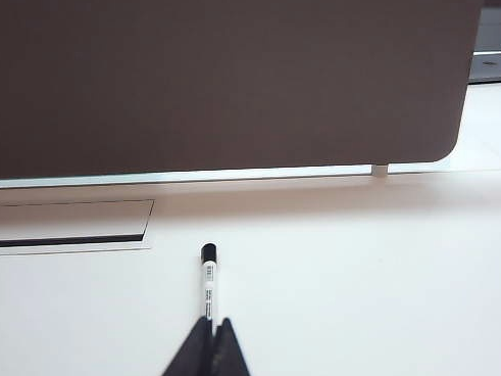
If the gripper moves 10 centimeters in the direction it points, is it still short of the marker at (208, 279), or not?
=> Yes.
Is the marker at (208, 279) right of the gripper or left of it?
=> Left.
